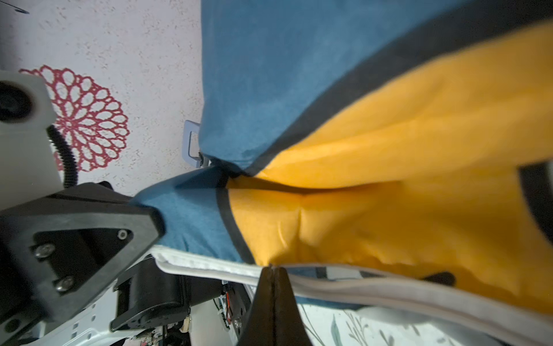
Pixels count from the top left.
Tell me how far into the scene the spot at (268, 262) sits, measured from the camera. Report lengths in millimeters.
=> 101 mm or so.
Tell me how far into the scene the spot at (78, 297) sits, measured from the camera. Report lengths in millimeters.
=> 107 mm or so.
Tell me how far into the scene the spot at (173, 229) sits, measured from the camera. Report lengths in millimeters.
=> 109 mm or so.
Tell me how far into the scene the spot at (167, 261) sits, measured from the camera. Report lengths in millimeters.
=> 118 mm or so.
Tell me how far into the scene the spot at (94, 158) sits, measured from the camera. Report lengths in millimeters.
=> 449 mm or so.
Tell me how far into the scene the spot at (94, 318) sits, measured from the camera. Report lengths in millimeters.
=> 258 mm or so.
